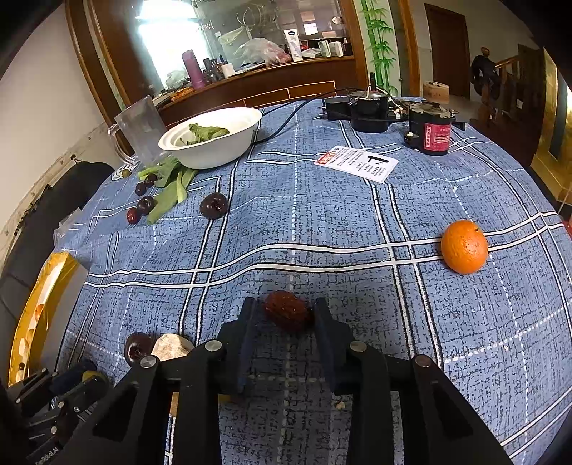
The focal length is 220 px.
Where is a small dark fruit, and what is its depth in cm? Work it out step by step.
Position in the image: (215, 204)
Edges: (214, 192), (214, 219)
Apparent size = 219 - 192 = 27 px
Real size ≈ 2.6 cm
Depth = focal length · real size / apparent size = 220 · 2.6 / 27 = 21.2 cm
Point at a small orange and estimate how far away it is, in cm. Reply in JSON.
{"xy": [463, 241], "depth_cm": 10.1}
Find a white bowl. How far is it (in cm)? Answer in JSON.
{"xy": [215, 152], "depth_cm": 24.6}
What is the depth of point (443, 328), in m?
0.10
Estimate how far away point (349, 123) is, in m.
0.29
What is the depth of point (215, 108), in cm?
84.9
